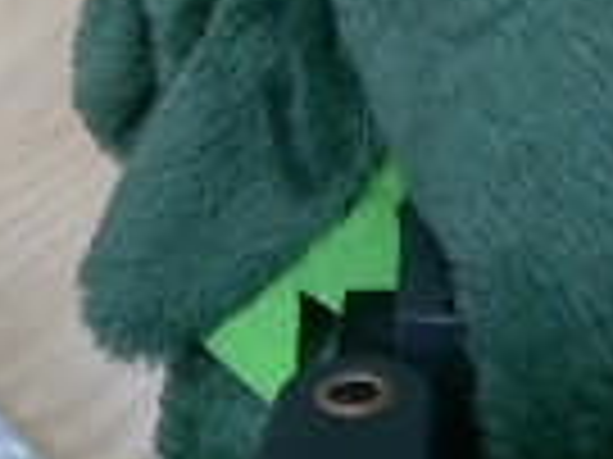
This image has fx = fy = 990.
depth at pixel [52, 302]: 320 millimeters
Distance (pixel [338, 224], pixel [2, 170]): 250 millimeters
camera-to-pixel [2, 170] distance: 333 millimeters
which farther pixel [338, 224] vs pixel [578, 124]: pixel [338, 224]
depth order pixel [202, 152] vs pixel [6, 70] - farther: pixel [6, 70]
pixel [560, 215] distance from lens: 68 millimeters
pixel [6, 70] ↔ pixel [52, 302] distance: 81 millimeters
